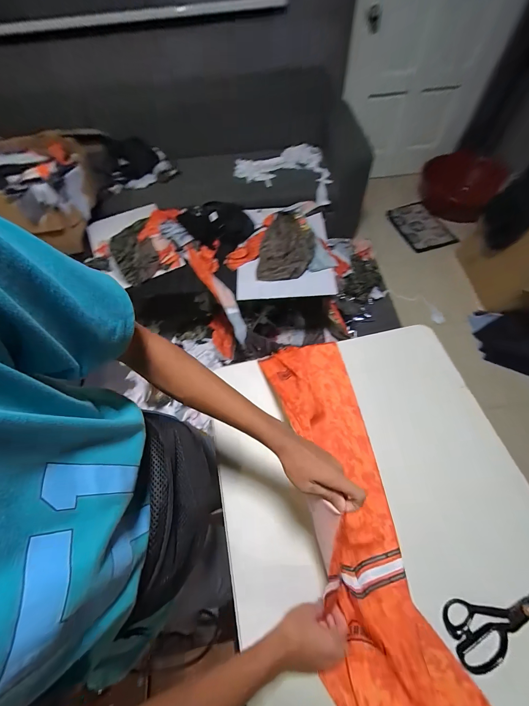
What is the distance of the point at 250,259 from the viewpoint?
129.1 centimetres

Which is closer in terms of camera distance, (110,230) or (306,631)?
(306,631)

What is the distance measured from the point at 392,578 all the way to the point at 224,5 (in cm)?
225.5

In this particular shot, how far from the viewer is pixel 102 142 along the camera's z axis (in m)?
1.593

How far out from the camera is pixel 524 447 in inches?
63.56

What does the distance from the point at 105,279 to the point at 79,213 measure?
1.330 m

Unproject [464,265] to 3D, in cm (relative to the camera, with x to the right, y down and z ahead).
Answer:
(120.5, -52.6, 166.1)

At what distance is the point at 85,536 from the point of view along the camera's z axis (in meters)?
0.219

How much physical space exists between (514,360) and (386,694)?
5.854 ft

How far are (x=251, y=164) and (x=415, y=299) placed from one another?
136.9cm

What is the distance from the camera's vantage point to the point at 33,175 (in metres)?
1.230

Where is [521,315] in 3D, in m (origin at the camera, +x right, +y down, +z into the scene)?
(1.438, -0.212, 1.543)

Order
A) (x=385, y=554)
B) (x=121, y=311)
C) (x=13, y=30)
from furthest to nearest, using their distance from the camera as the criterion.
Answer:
(x=13, y=30)
(x=385, y=554)
(x=121, y=311)

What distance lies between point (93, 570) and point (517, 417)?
83.17 inches

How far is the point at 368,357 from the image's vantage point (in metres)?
0.711

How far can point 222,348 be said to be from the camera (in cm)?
148.9

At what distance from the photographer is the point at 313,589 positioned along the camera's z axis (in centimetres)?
45.7

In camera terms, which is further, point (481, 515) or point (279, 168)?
point (279, 168)

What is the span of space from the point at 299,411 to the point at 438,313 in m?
1.487

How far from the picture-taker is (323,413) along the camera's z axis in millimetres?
611

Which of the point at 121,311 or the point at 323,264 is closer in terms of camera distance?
the point at 121,311

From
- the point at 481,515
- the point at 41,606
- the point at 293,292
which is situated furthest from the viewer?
the point at 293,292

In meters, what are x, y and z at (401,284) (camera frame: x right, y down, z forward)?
(0.892, -0.444, 1.790)
